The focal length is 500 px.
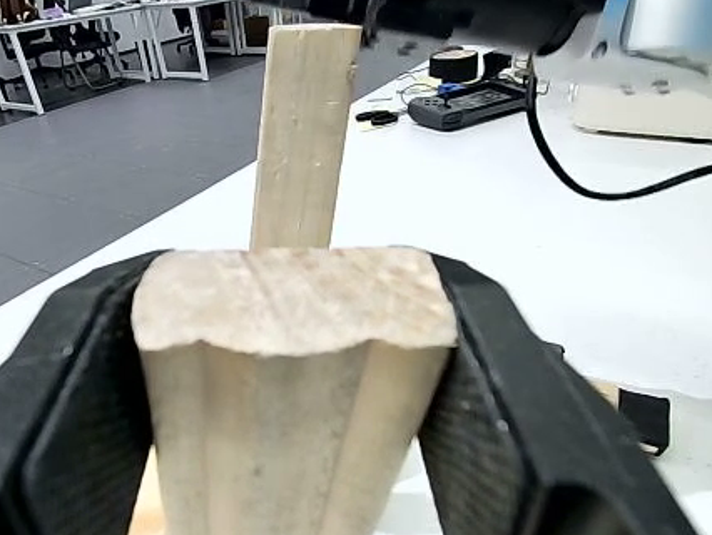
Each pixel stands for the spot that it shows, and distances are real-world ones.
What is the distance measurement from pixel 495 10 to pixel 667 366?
0.270 meters

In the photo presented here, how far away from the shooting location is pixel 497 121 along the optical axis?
845mm

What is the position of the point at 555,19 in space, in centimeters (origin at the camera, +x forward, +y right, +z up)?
(20.3, 7.8, 9.7)

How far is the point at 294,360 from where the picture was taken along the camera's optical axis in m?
0.063

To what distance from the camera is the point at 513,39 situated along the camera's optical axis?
8.29 inches

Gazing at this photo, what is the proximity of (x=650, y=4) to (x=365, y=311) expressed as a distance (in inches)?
7.79

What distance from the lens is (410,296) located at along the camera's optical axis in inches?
2.81

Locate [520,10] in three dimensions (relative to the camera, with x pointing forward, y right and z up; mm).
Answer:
(199, 63, 100)

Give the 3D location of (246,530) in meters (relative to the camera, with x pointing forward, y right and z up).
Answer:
(0.083, -0.018, -0.043)

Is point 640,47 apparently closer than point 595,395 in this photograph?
No

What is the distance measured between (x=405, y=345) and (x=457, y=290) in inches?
0.49

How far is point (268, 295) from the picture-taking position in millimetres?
69

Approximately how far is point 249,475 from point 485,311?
42 mm

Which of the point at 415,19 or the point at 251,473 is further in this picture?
the point at 415,19

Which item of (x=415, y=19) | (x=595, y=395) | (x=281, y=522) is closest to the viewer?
(x=595, y=395)

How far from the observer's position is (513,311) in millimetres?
69

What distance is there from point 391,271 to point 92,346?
4.1cm

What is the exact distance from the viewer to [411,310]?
0.228 ft

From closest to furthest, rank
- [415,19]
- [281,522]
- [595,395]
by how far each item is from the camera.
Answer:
[595,395], [281,522], [415,19]

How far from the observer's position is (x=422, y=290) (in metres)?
0.072

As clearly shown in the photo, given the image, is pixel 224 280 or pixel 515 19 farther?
pixel 515 19

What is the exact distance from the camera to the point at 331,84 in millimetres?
129

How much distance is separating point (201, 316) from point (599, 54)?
0.680 feet
